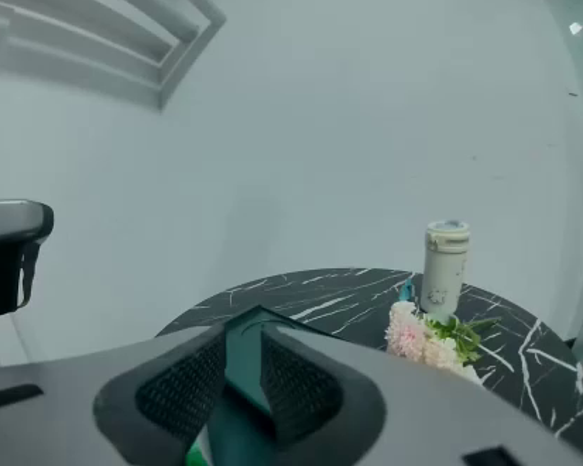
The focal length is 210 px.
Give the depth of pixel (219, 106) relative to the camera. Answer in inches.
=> Depth: 36.6 in.
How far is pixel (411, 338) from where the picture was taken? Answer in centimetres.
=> 26.5 cm, roughly.
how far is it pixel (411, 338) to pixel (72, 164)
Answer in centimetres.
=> Best guess: 120.0 cm.
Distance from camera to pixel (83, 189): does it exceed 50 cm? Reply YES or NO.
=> YES
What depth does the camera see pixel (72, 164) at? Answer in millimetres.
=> Around 581 mm.
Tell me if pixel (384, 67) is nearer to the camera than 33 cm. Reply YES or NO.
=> NO
